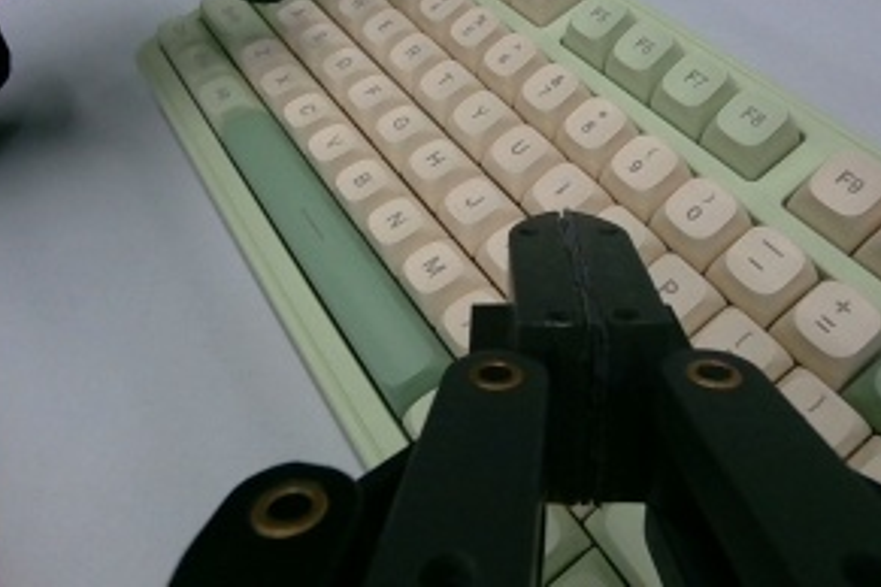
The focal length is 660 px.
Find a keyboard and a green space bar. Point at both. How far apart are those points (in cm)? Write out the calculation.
Keyboard: pixel (458, 92), depth ≈ 19.5 cm
Green space bar: pixel (382, 325), depth ≈ 15.9 cm
Difference across the image ≈ 6.5 cm
Depth difference = 19.5 − 15.9 = 3.6 cm
Distance = √(difference across the image² + depth difference²) = √(6.5² + 3.6²) = 7.4 cm
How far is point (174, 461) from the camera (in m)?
0.18
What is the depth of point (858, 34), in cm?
22.2
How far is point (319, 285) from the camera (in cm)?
17.1
